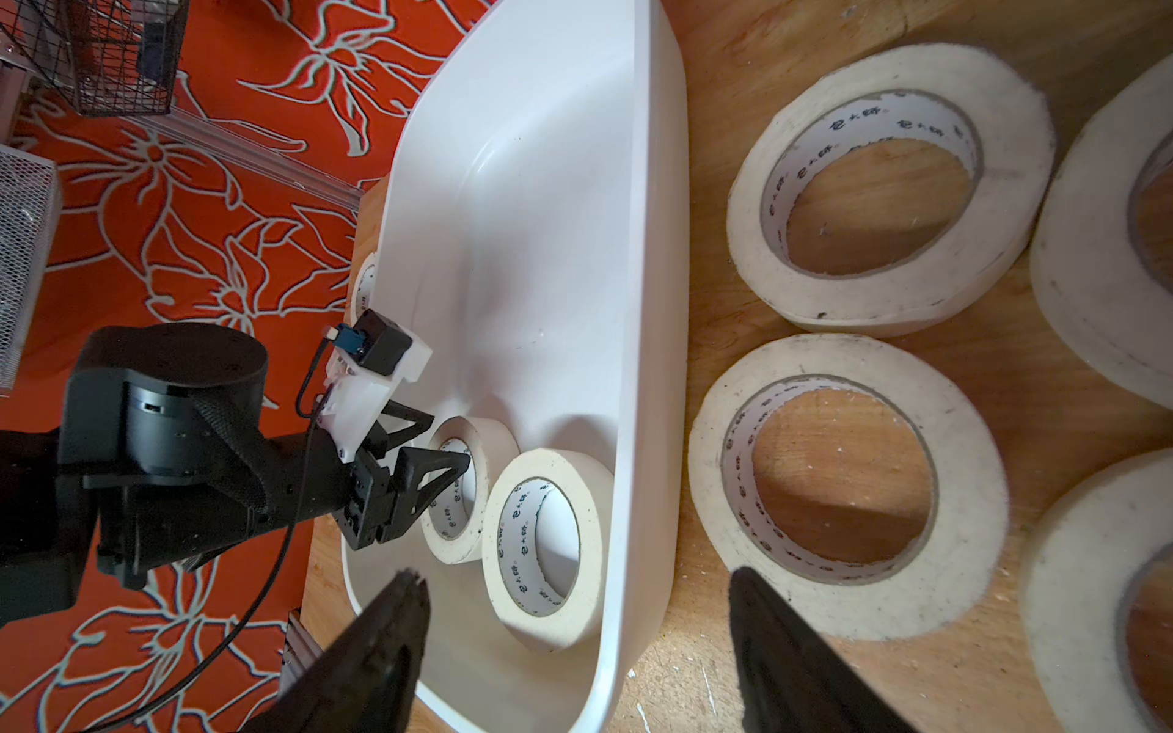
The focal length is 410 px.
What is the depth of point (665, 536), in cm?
21.6
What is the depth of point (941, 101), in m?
0.169
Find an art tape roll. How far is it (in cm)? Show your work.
Location: (942, 95)
Edges: (791, 102), (997, 279)
Apparent span = √((997 - 791)² + (279 - 102)²) = 272 px
Physical span ≈ 11.7 cm
Distance = focal length · physical span / apparent span = 410 · 11.7 / 272 = 17.6 cm
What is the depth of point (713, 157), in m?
0.276
